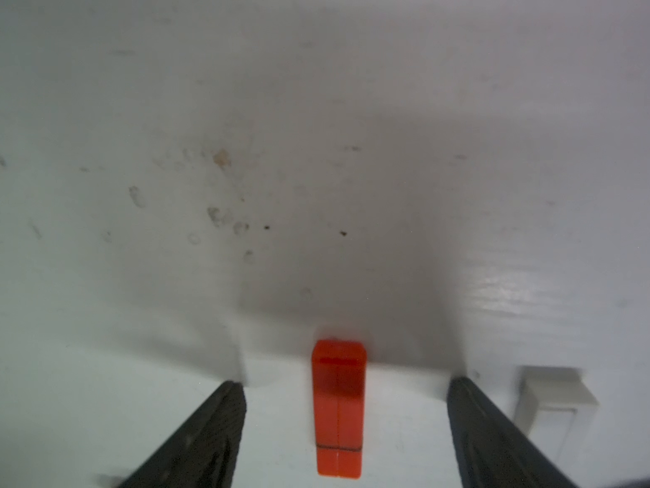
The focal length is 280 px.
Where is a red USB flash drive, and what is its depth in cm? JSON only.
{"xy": [338, 412], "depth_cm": 9.2}
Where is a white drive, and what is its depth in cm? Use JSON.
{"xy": [555, 399], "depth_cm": 8.4}
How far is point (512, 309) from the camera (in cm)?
7.9
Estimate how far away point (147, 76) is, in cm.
6.2
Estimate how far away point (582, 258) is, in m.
0.071
